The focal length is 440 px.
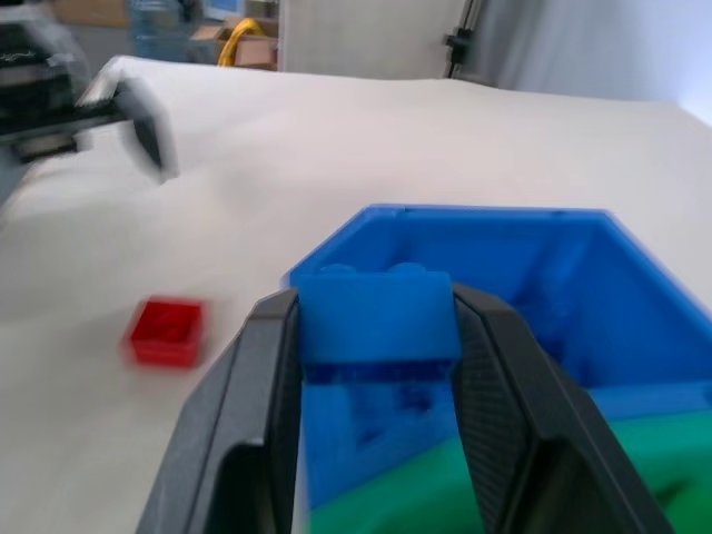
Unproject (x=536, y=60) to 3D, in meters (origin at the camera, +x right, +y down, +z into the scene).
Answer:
(0.455, -0.499, 1.058)

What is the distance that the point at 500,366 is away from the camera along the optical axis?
66 millimetres

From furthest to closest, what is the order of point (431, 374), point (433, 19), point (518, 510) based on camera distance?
1. point (433, 19)
2. point (431, 374)
3. point (518, 510)

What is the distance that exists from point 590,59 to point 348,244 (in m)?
0.94

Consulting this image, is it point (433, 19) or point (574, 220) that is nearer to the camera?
point (574, 220)

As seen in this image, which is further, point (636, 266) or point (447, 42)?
point (447, 42)

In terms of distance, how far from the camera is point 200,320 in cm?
23.3

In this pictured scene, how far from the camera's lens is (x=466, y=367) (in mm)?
79

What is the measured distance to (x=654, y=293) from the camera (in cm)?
21.0

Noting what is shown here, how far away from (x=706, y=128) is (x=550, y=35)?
0.48 m

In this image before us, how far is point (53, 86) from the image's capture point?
0.22 meters

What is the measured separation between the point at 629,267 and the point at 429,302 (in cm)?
18.8

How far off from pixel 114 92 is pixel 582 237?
0.897ft

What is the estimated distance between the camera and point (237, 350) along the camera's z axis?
0.227 feet

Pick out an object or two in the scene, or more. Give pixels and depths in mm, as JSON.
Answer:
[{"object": "blue block", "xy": [377, 316], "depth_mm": 87}]

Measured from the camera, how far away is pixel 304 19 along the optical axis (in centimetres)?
94.0

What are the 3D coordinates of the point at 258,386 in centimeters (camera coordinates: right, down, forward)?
(-1.3, 1.7, 6.3)

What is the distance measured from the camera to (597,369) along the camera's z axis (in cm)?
23.1
